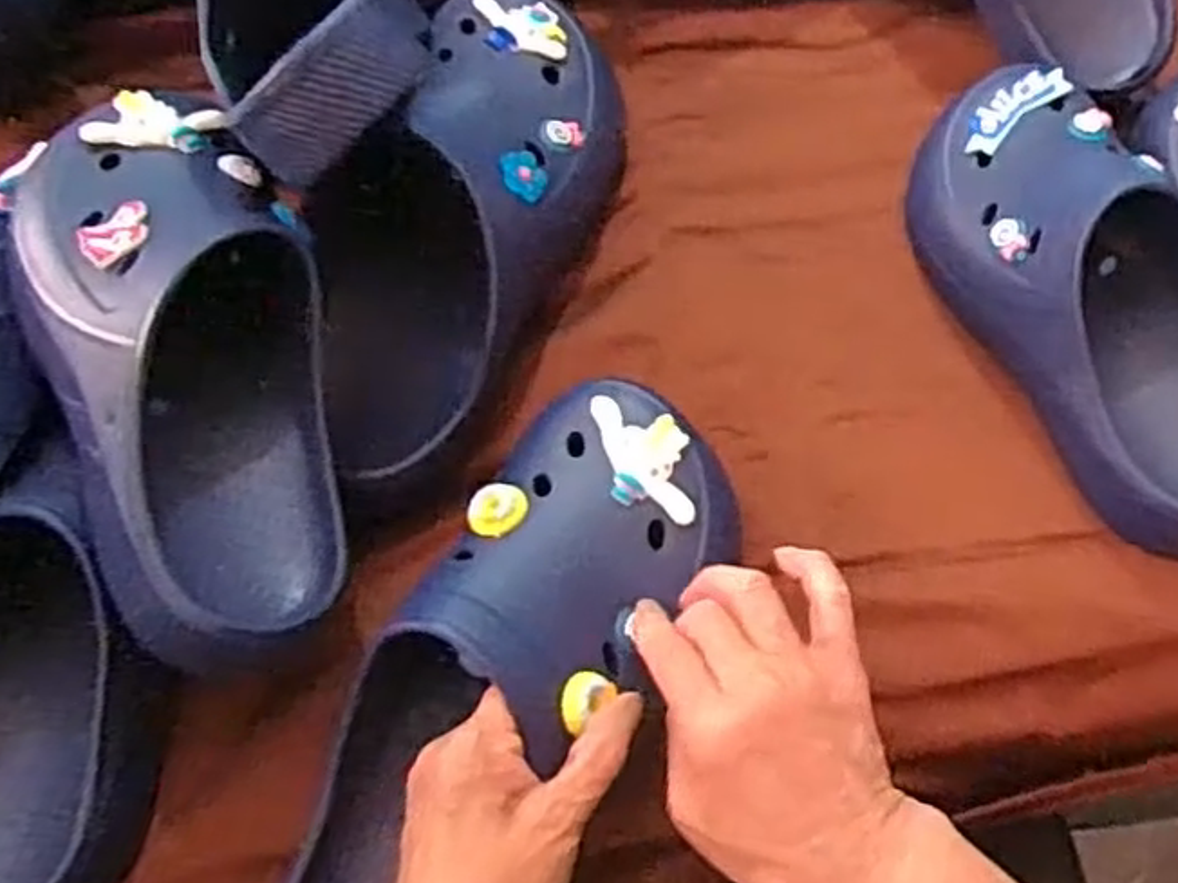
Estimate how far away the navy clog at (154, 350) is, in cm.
47.8
